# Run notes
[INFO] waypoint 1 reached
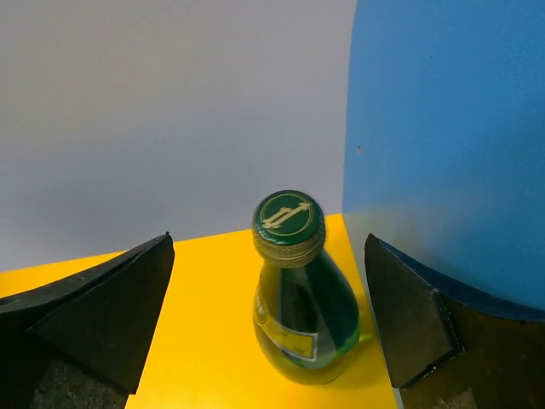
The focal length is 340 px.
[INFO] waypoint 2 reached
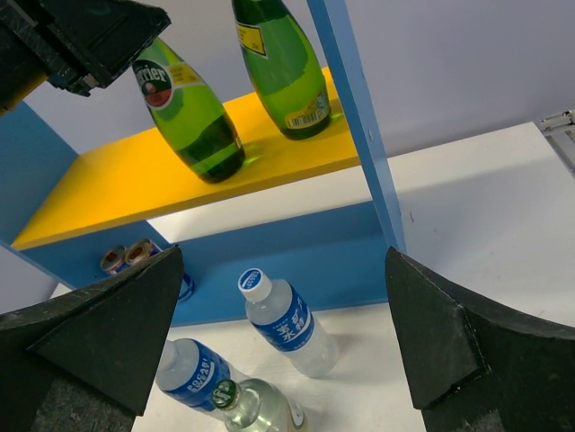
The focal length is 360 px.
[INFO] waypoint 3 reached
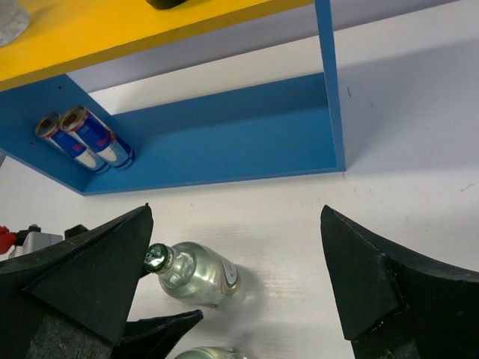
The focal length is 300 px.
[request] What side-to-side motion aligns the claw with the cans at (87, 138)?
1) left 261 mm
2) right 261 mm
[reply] 1)
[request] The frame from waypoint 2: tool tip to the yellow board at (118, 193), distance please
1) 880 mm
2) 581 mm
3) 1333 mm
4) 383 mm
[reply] 4)
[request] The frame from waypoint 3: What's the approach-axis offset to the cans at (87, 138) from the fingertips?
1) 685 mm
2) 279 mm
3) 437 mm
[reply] 2)
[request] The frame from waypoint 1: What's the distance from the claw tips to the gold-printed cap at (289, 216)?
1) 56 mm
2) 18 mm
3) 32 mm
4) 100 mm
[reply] 3)
